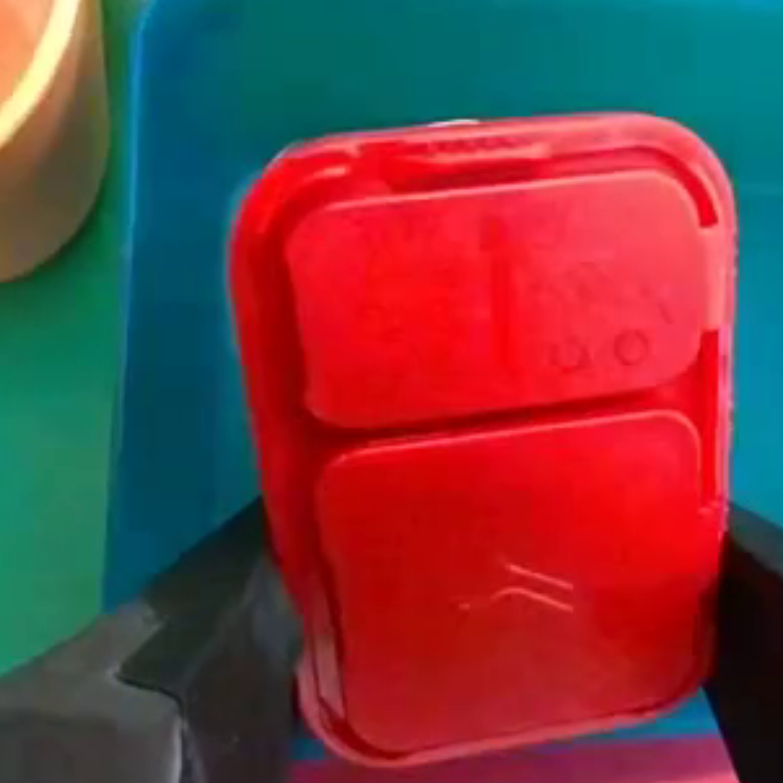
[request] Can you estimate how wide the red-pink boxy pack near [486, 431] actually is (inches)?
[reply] Around 1.8 inches.
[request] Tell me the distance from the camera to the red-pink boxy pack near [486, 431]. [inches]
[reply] Around 3.1 inches.
